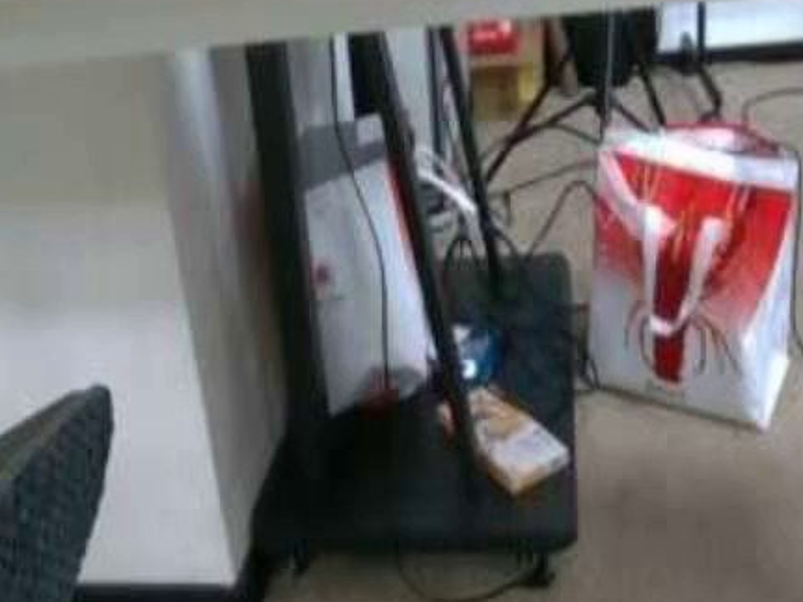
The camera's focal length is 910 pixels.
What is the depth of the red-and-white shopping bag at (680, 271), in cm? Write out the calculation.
Physical span ≈ 27.7 cm
Opposite edges: (593, 266), (791, 278)
Apparent span = √((791 − 593)² + (278 − 266)²) = 198 px
Depth = focal length × physical span ÷ apparent span = 910 × 27.7 ÷ 198 = 127.3 cm
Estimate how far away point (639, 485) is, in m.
1.253
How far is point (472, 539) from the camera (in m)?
1.099
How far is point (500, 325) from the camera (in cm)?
143.4
